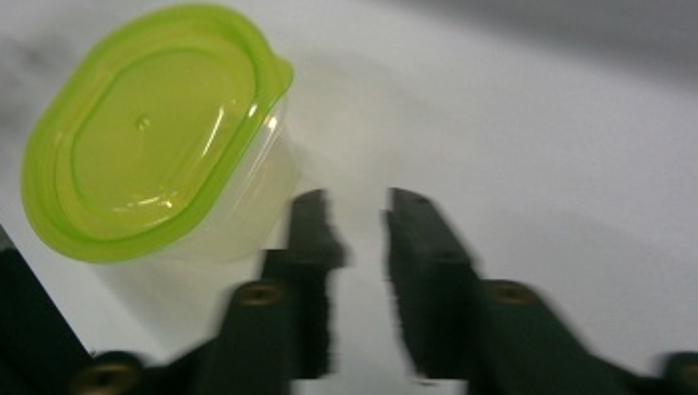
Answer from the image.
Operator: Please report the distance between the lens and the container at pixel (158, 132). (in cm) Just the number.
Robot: 15.3
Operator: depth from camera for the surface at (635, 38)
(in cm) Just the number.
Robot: 17.6
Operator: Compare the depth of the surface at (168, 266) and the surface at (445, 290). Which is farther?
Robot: surface at (168, 266)
